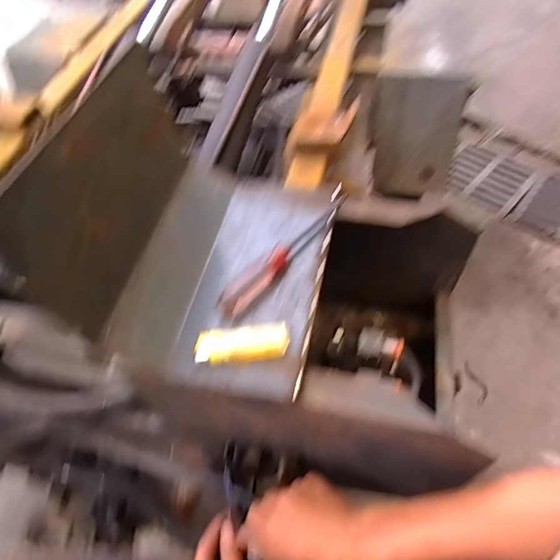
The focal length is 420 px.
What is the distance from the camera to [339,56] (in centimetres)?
136.8

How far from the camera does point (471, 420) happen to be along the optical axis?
4.747 ft

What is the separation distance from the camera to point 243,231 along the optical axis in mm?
459

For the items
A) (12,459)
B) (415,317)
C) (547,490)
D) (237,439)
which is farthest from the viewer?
(12,459)

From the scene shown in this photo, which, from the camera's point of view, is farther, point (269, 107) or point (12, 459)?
point (269, 107)

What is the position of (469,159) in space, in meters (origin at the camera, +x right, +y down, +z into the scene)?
(1.090, -0.691, 2.384)

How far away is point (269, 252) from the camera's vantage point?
0.415 metres

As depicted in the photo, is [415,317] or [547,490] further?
[415,317]

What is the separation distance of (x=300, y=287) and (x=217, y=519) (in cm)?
29.5

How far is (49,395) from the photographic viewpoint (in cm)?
62.5

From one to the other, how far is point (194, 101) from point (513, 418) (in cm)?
159.7

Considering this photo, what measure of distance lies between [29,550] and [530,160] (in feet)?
8.369

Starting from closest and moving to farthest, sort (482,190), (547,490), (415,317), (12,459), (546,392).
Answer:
1. (547,490)
2. (415,317)
3. (12,459)
4. (546,392)
5. (482,190)

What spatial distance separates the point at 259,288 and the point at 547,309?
5.685 ft

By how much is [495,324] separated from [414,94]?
935 millimetres

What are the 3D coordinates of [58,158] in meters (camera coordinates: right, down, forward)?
(-0.160, -0.088, 0.300)

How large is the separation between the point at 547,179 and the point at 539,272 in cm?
62.1

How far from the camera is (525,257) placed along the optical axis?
1850mm

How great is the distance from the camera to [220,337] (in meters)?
0.366

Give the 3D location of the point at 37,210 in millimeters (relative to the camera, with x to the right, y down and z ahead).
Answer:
(-170, -48, 291)

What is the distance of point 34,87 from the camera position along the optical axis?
1.611m

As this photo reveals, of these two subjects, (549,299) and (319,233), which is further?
(549,299)

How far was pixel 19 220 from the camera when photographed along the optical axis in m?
0.280
